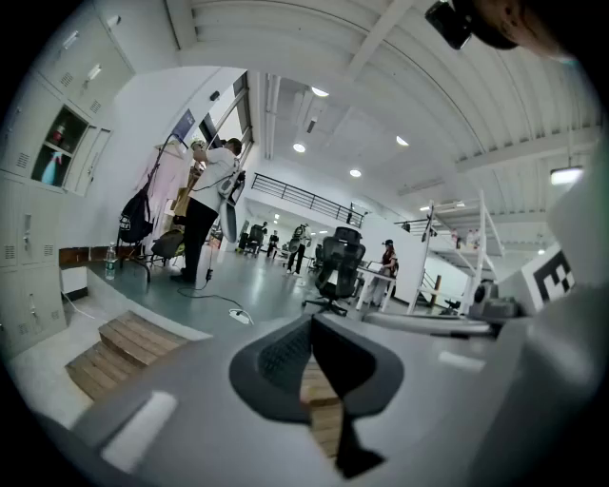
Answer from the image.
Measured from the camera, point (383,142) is 298.8 cm away.
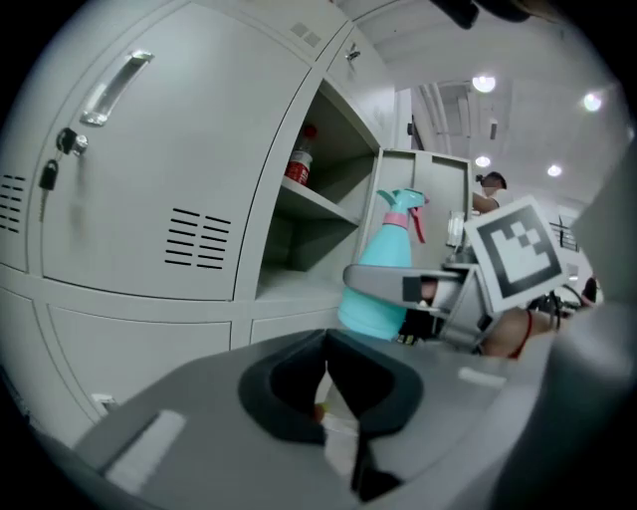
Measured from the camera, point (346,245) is 45.4 cm away.
